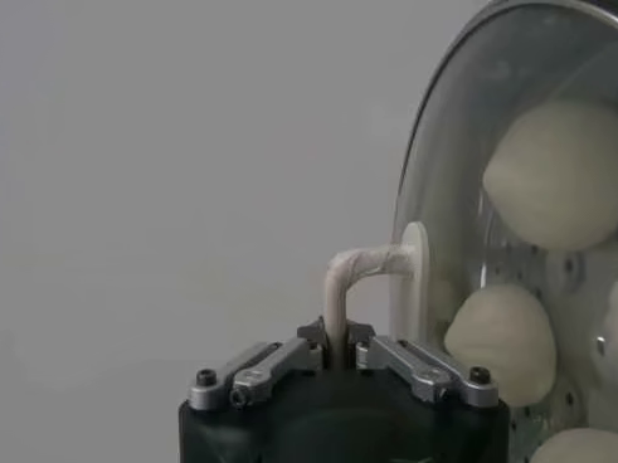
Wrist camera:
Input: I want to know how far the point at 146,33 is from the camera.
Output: 0.492 meters
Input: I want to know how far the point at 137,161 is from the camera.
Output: 0.484 meters
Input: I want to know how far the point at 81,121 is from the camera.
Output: 0.482 meters
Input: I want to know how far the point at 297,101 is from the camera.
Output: 0.501 meters
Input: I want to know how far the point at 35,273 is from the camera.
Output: 0.470 meters
